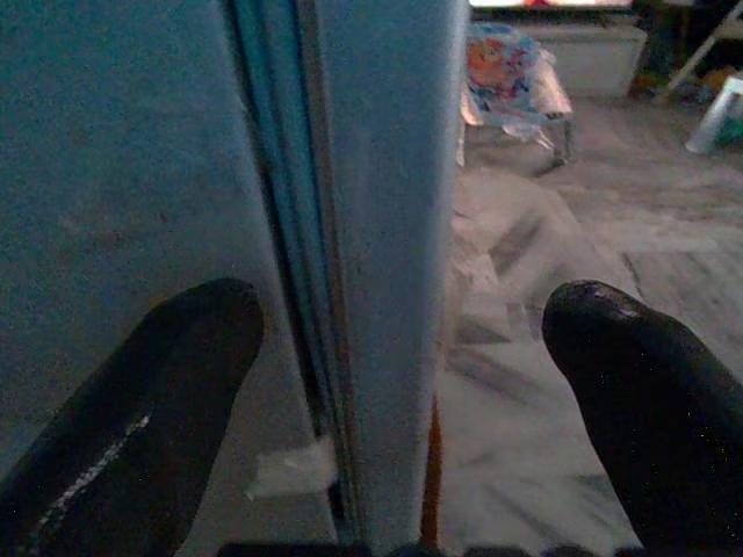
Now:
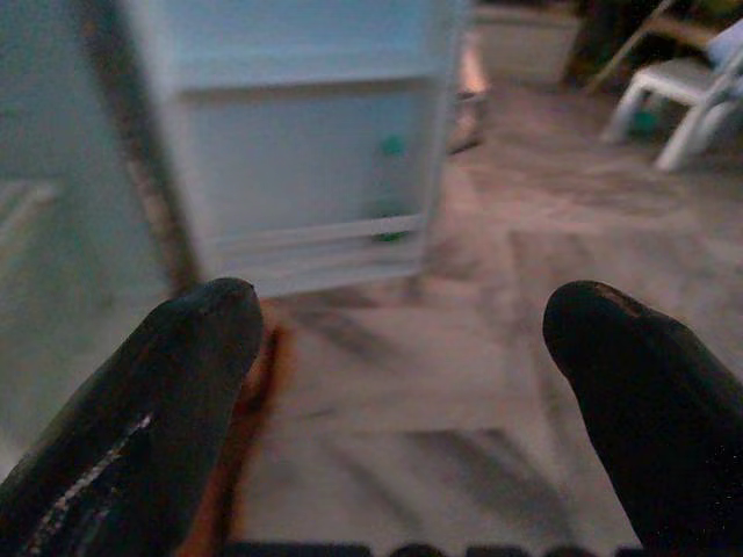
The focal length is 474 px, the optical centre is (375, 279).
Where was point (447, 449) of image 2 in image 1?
hidden
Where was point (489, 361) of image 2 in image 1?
hidden
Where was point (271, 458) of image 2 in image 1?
[438, 510]
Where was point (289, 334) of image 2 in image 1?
hidden
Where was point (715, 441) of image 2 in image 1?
on the gripper
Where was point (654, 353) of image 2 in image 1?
on the gripper
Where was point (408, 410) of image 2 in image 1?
[570, 450]
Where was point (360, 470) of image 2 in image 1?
[535, 519]
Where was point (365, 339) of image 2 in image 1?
[505, 375]
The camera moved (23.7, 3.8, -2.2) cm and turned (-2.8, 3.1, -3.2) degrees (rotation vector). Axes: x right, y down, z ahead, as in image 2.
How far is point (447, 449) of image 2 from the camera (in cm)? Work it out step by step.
In image 1: hidden, so can't triangulate
Depth by eye ≈ 90.5 cm
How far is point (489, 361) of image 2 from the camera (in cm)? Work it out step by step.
In image 1: hidden, so can't triangulate
Depth by eye ≈ 105.1 cm
